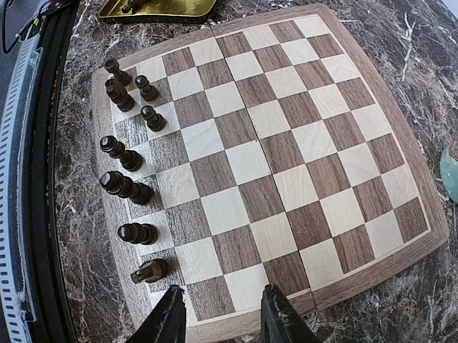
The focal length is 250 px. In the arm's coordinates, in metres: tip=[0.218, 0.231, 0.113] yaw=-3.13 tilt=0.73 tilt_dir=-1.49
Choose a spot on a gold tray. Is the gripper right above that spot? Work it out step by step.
Gold tray: pixel (169, 11)
Going straight down, the gripper lands at: (230, 273)
Error right in the image ≈ -0.079 m
Error up in the image ≈ 0.314 m
Image right, in the arm's axes = (cos(yaw), sin(yaw)) = (cos(-3.13), sin(-3.13)) = (-1.000, -0.012)
Image up, in the arm's axes = (-sin(yaw), cos(yaw)) = (0.012, -1.000)
Move = error right × image right + error up × image up = -0.079 × (-1.000, -0.012) + 0.314 × (0.012, -1.000) = (0.083, -0.313) m
Target = tip + move = (0.218, 0.231) + (0.083, -0.313) = (0.301, -0.082) m
Length of the move = √(0.083² + (-0.313)²) = 0.324 m
Lined up (within 0.02 m)? 0.324 ≥ 0.02, so no
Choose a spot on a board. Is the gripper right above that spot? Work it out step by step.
Board: pixel (285, 169)
Going straight down, the gripper lands at: (230, 273)
Error right in the image ≈ 0.043 m
Error up in the image ≈ 0.077 m
Image right, in the arm's axes = (cos(yaw), sin(yaw)) = (cos(-3.13), sin(-3.13)) = (-1.000, -0.012)
Image up, in the arm's axes = (-sin(yaw), cos(yaw)) = (0.012, -1.000)
Move = error right × image right + error up × image up = 0.043 × (-1.000, -0.012) + 0.077 × (0.012, -1.000) = (-0.042, -0.078) m
Target = tip + move = (0.218, 0.231) + (-0.042, -0.078) = (0.176, 0.153) m
Length of the move = √((-0.042)² + (-0.078)²) = 0.089 m
Lined up (within 0.02 m)? 0.089 ≥ 0.02, so no
